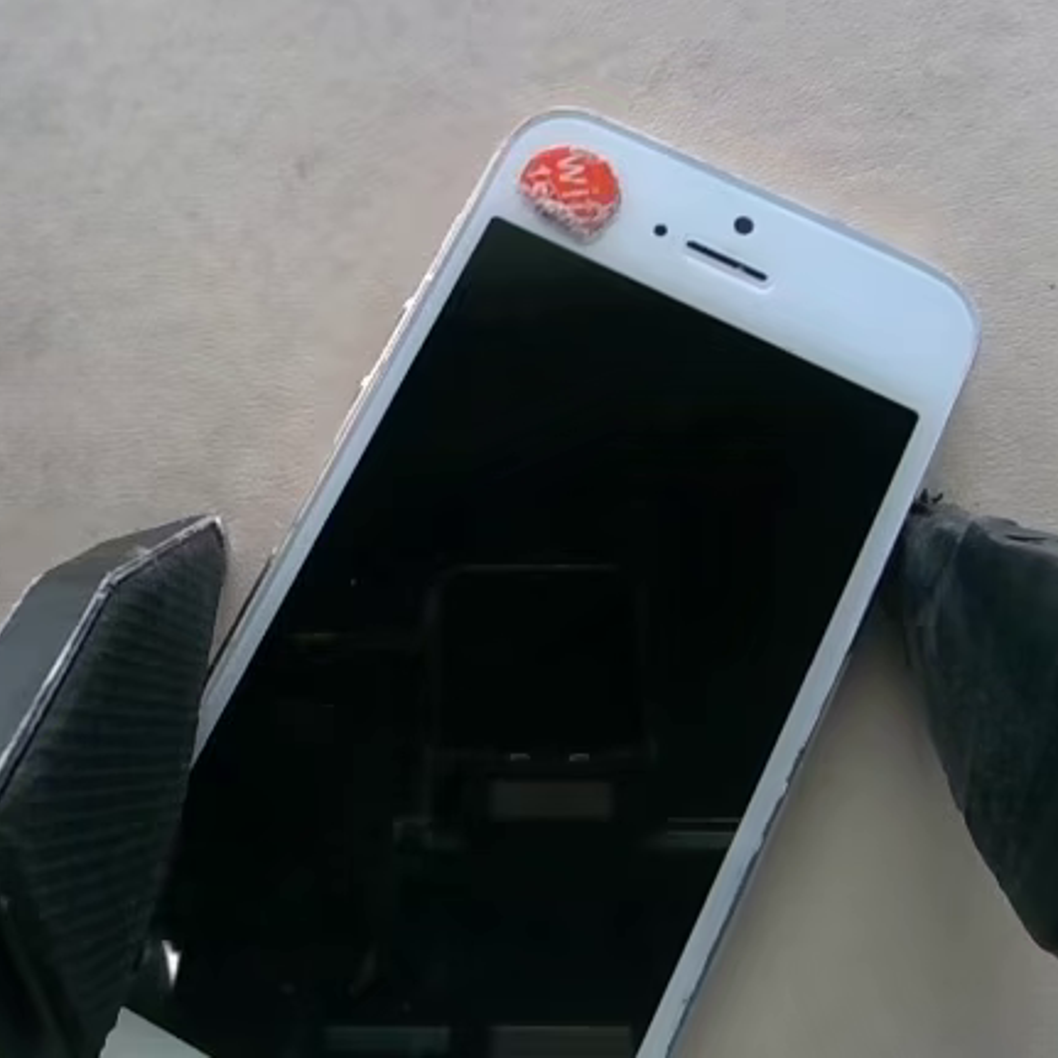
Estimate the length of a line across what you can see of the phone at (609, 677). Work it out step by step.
Actual span ≈ 5.3 cm
Endpoints: (291, 534), (796, 761)
Span in the image = √((796 − 291)² + (761 − 534)²) = 554 px
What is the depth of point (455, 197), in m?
0.118
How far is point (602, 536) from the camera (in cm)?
9.7
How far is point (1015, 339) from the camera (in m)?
0.110
